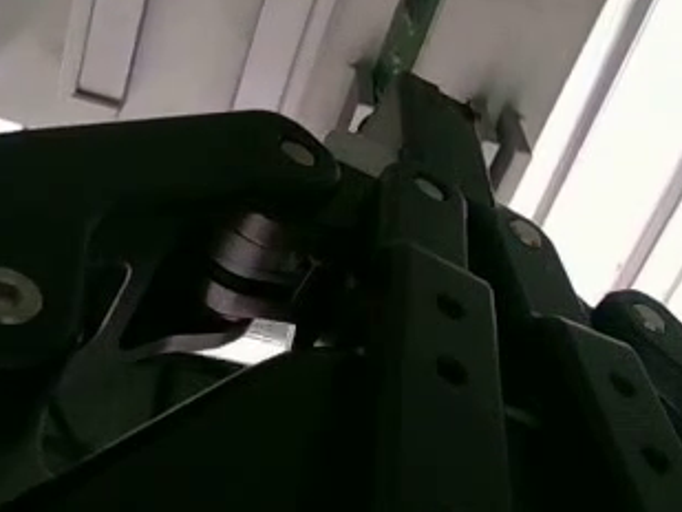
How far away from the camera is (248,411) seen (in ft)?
0.27

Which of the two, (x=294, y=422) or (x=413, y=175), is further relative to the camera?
(x=413, y=175)

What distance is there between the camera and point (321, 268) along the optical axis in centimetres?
11.7

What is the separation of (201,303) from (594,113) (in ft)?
0.61

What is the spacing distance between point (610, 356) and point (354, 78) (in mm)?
161

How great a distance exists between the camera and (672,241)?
0.29m

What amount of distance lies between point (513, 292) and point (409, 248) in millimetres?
21

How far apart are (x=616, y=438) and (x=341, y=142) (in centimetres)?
6.9

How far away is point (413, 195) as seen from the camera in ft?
0.39

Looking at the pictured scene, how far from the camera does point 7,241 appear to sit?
0.08 metres

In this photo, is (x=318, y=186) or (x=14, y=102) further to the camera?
(x=14, y=102)

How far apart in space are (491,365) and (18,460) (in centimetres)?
4.5

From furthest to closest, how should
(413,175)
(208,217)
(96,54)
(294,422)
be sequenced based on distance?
1. (96,54)
2. (413,175)
3. (208,217)
4. (294,422)

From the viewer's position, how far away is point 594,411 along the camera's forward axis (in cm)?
9.0

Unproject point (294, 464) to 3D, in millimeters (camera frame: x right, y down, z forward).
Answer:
(-4, 18, 78)

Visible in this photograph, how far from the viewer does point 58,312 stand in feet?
0.25

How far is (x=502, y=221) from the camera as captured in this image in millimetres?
131

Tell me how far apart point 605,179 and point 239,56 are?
4.82 inches

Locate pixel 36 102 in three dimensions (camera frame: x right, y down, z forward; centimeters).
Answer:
(-8.9, -4.5, 25.4)

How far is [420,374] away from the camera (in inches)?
3.27

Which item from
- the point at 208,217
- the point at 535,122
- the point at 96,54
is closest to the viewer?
the point at 208,217

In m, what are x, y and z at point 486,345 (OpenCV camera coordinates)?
(0.016, 0.009, 0.094)

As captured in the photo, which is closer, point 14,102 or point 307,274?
point 307,274
